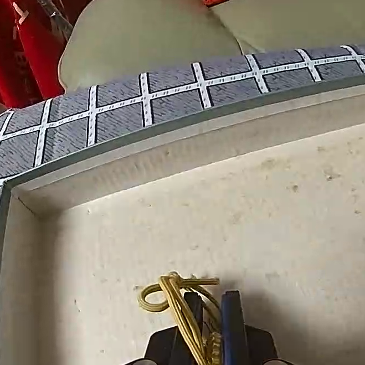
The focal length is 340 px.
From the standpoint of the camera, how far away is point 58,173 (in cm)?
16.2

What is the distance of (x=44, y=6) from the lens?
559 mm

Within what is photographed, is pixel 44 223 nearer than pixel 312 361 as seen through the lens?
No

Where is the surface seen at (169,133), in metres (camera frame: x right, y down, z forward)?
(-0.006, -0.023, 0.160)

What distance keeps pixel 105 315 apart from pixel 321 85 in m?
0.151

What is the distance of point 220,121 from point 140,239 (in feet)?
0.221

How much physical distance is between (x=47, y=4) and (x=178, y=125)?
0.573m

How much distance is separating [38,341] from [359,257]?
0.147m

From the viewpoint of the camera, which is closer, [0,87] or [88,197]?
[88,197]

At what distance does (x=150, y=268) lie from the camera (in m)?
0.148

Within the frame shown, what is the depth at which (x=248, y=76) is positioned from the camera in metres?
0.226

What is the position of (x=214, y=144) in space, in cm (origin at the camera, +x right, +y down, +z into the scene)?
(1.6, -1.9, 16.8)

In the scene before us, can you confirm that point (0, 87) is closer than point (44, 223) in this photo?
No

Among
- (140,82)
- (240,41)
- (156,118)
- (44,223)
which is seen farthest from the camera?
(240,41)

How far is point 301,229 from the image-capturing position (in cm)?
14.3

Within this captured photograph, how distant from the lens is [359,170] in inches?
6.15

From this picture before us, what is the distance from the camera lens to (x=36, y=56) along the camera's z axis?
22.61 inches

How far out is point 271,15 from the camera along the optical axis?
1.597 ft

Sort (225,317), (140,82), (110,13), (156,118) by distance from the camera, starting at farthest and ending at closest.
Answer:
1. (110,13)
2. (140,82)
3. (156,118)
4. (225,317)

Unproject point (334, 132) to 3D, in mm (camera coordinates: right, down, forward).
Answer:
(83, -29, 175)

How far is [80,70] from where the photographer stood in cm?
43.0

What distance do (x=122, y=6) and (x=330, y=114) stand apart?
471mm

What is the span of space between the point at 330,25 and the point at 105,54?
12.89 inches
